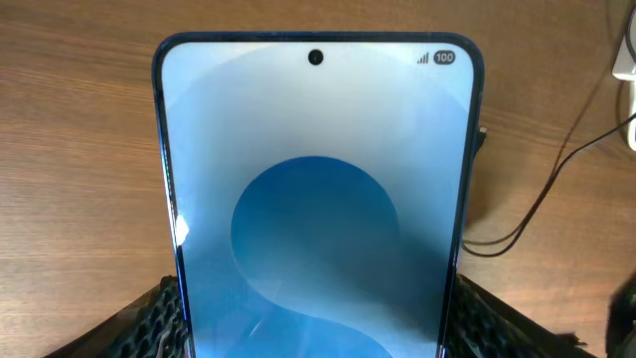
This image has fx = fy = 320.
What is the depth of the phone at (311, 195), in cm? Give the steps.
Actual span ≈ 7.5 cm
Edges: (167, 195), (466, 195)
Span in pixels = 466 - 167 = 299 px
Depth = focal length × actual span / span in pixels = 320 × 7.5 / 299 = 8.0 cm
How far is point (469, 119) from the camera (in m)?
0.075
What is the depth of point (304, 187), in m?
0.080
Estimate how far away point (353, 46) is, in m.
0.071
